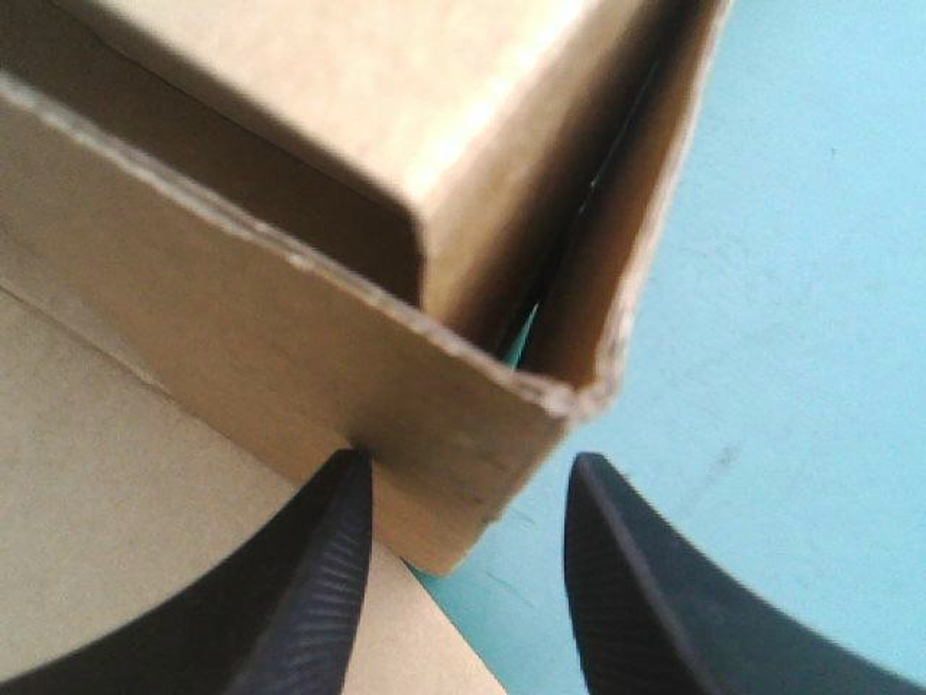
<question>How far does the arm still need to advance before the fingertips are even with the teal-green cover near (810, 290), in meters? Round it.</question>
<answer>About 0.17 m along the axis.</answer>
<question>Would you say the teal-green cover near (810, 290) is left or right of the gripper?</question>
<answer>Going by the photo, right.</answer>
